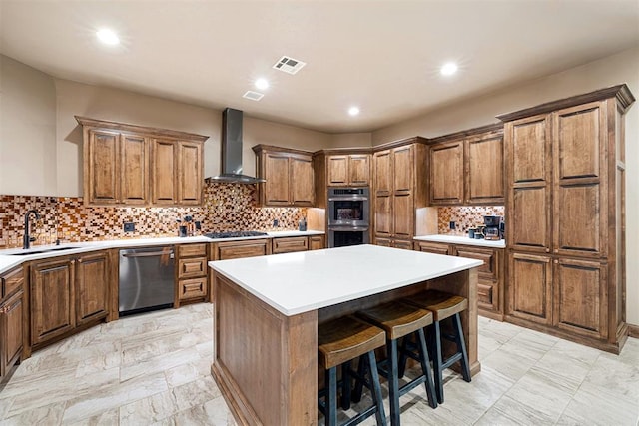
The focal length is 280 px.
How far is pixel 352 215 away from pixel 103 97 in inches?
159

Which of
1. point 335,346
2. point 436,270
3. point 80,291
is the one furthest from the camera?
point 80,291

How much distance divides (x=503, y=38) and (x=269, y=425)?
3591 mm

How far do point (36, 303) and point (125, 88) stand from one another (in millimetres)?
2738

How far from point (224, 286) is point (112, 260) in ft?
7.09

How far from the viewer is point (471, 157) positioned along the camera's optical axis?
12.8 ft

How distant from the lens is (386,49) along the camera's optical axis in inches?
111

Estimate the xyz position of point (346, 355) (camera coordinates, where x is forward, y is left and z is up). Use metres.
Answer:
(1.44, -0.14, -0.74)

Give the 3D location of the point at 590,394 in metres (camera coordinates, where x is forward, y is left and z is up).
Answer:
(2.01, -1.95, -1.31)

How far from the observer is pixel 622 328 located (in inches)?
108

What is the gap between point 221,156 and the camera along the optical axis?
4602 millimetres

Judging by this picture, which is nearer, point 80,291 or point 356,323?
point 356,323

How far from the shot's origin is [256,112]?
4.66 metres

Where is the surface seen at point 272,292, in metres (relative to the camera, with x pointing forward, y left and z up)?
(1.39, 0.24, -0.40)

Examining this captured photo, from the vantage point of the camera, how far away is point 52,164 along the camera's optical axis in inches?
132

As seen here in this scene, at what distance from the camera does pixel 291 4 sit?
219 centimetres

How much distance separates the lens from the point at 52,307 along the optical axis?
8.92 ft

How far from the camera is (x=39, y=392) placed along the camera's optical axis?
2041 millimetres

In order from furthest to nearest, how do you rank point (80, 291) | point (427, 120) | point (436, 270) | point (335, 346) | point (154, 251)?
1. point (427, 120)
2. point (154, 251)
3. point (80, 291)
4. point (436, 270)
5. point (335, 346)

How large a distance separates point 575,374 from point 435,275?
1665 mm

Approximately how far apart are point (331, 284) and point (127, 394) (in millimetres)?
1790

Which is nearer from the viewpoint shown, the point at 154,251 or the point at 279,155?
the point at 154,251

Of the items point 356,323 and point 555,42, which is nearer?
point 356,323
